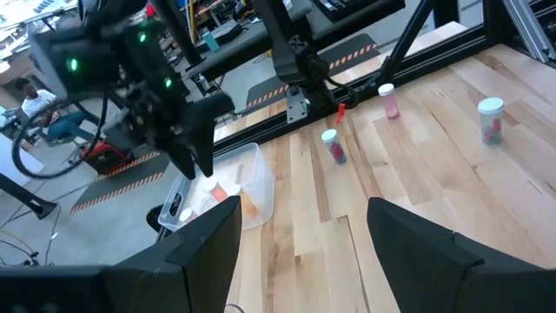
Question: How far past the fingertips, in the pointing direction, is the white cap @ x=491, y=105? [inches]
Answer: 10.2 in from the fingertips.

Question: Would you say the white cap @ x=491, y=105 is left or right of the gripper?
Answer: My answer: right.

